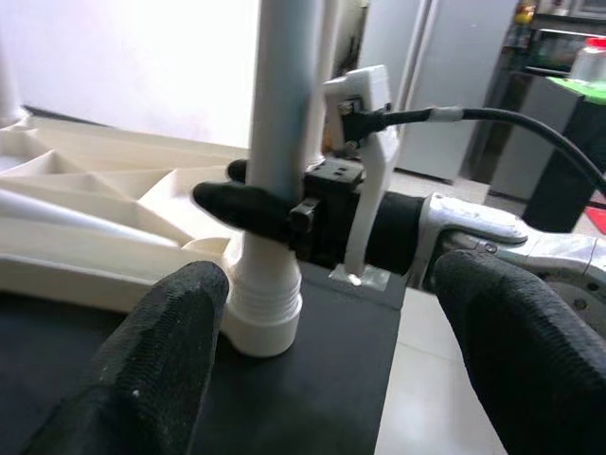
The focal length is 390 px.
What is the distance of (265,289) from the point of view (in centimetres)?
27.7

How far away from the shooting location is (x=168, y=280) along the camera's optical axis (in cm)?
8.4

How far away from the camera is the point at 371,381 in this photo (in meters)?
0.29

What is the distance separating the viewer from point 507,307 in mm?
73

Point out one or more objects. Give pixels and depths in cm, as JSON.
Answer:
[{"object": "gripped leg", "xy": [285, 96], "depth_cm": 22.3}]

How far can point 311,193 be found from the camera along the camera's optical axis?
24.2 centimetres

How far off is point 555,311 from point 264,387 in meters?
0.24

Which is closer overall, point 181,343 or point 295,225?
point 181,343

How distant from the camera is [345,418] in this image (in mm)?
262

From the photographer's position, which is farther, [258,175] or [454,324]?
[258,175]

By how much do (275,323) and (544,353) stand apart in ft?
0.78

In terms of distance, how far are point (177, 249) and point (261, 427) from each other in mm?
147

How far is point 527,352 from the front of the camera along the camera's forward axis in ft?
0.22

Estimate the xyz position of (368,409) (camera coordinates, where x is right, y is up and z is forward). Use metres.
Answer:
(0.044, -0.126, 0.270)

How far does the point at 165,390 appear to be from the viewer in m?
0.06

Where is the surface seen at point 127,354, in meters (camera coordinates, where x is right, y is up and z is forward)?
(-0.028, -0.020, 0.062)

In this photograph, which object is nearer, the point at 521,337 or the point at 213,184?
the point at 521,337

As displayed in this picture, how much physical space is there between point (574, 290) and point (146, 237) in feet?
0.99
